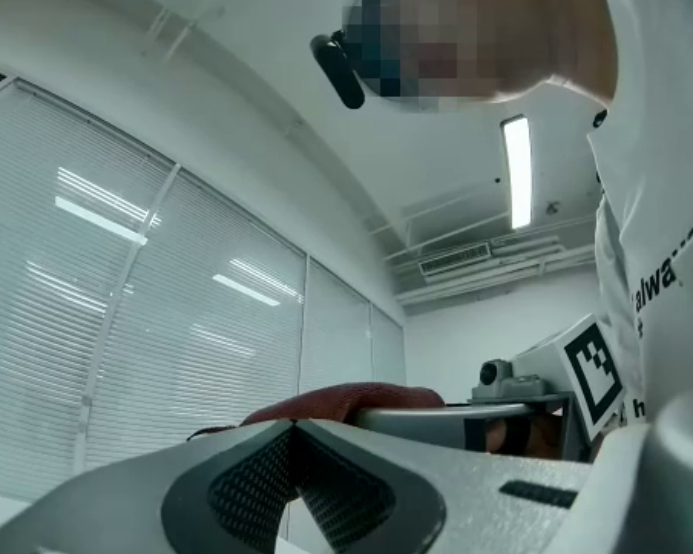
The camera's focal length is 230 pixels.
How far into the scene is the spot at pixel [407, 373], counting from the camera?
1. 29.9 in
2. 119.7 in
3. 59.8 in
2. 119.7 in
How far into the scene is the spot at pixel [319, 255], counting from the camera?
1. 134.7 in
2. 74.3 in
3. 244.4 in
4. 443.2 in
2. 74.3 in
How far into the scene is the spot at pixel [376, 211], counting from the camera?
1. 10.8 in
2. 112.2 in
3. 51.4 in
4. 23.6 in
2. 112.2 in
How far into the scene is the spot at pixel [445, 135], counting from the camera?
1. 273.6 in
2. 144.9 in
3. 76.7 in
3. 76.7 in
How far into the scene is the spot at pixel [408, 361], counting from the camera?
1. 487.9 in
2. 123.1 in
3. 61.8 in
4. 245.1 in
2. 123.1 in
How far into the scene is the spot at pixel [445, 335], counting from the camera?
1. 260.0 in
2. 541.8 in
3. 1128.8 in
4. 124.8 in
4. 124.8 in
